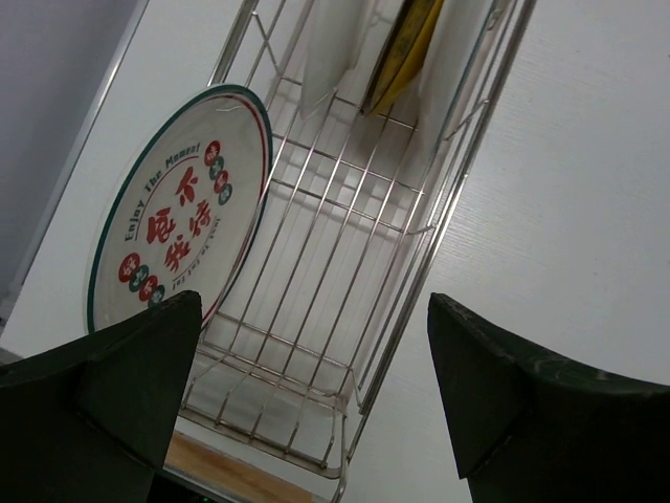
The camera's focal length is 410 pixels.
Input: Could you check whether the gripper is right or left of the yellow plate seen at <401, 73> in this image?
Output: left
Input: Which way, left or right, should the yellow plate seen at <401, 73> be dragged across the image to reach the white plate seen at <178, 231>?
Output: left
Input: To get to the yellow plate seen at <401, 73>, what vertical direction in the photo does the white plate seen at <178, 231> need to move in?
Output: up
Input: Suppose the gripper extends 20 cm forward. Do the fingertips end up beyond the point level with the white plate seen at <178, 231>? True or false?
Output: true
